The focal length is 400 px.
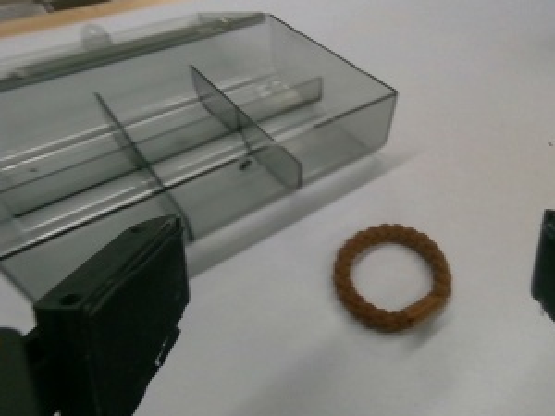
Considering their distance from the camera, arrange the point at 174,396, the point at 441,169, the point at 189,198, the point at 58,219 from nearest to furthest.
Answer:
the point at 174,396 < the point at 189,198 < the point at 58,219 < the point at 441,169

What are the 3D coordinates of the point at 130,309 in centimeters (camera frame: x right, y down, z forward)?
(-2.5, 1.8, 7.2)

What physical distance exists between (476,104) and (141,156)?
22.2 centimetres

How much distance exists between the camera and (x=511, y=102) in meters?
0.271

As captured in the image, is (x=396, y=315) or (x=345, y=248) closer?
(x=396, y=315)

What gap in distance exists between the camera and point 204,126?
22.4 cm

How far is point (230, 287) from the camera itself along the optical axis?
17.7cm

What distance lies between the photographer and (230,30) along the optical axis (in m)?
0.263

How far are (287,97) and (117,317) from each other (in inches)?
7.84

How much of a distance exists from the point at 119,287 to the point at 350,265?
122mm

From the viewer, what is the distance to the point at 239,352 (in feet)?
0.512

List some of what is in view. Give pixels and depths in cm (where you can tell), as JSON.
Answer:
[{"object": "ring", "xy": [394, 278]}, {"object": "box", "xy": [167, 143], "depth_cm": 21.9}]

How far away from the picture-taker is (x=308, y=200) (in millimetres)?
211

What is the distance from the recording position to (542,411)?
0.437 feet

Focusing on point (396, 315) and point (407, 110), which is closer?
point (396, 315)

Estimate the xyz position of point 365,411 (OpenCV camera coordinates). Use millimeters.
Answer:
(31, 72, 138)

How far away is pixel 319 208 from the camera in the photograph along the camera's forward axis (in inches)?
8.16

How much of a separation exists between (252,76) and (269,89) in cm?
1.6
